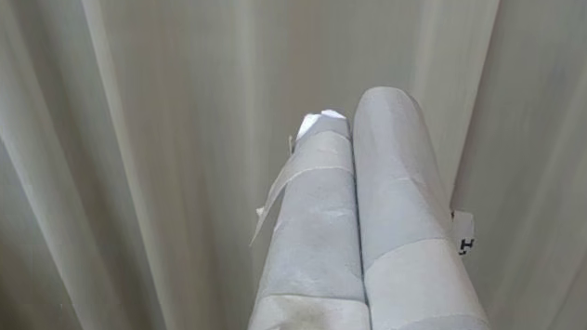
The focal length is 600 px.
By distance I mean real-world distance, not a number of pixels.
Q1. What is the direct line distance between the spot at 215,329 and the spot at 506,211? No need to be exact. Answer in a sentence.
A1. The spot at 506,211 lies at a distance from the spot at 215,329 of about 492 millimeters.

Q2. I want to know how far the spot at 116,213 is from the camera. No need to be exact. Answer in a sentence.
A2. Measured from the camera, the spot at 116,213 is 818 millimeters away.

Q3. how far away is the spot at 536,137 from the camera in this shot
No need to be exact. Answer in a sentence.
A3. The camera sees the spot at 536,137 at a depth of 679 millimeters.

